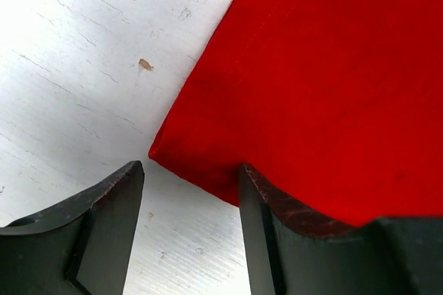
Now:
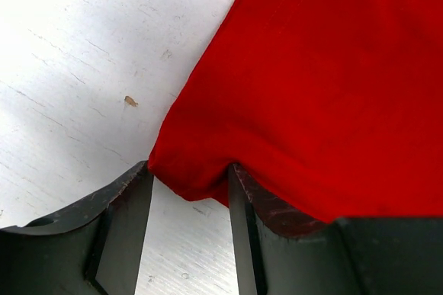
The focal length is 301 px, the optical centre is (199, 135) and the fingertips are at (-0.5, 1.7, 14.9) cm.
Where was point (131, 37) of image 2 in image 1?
out of view
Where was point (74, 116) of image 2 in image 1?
[83, 82]
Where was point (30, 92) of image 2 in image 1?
[35, 56]
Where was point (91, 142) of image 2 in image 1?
[101, 110]
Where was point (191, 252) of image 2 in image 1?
[206, 226]
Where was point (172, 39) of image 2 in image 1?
out of view
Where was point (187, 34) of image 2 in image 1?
out of view
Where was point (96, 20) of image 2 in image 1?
out of view
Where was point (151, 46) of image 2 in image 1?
[168, 4]
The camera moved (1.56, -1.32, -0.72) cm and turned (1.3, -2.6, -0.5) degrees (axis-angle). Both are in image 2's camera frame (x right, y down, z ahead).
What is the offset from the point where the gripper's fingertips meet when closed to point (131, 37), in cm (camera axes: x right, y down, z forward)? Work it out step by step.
Match in image 1: out of view, so can't triangulate
Depth by eye ~ 14.0 cm
Right of the camera = (x - centre x) * depth / focal length = (131 - 199) * 14.0 / 301 = -3.2 cm
Down from the camera = (y - centre y) * depth / focal length = (37 - 135) * 14.0 / 301 = -4.6 cm
From the fingertips = (right, down, depth) - fingertips = (-3.2, -4.6, 14.0) - (-0.5, 1.7, 14.9) = (-2.7, -6.3, -0.9) cm
Between the fingers? no
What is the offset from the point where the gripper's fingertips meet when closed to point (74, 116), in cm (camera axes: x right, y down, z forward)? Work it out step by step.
Match in image 1: (83, 82)
Lens distortion: small
With the camera's turn undone = (83, 82) rotated by (-1.3, 2.6, 0.5) degrees = (99, 89)
Shift in y = 89 - 116 = -27 px
Pixels from centre = 89 - 135 = -46 px
Depth = (focal length * move down - pixels from centre * move ahead) / shift = (301 * (-1.32) - (-46) * (-0.72)) / (-27) = (-397.32 - 33.12) / (-27) = -430.44 / (-27) = 15.9 cm
Right of the camera = (x - centre x) * depth / focal length = (74 - 199) * 15.9 / 301 = -6.6 cm
Down from the camera = (y - centre y) * depth / focal length = (116 - 135) * 15.9 / 301 = -1.0 cm
From the fingertips = (right, down, depth) - fingertips = (-6.6, -1.0, 15.9) - (-0.5, 1.7, 14.9) = (-6.1, -2.7, 1.0) cm
Between the fingers? no
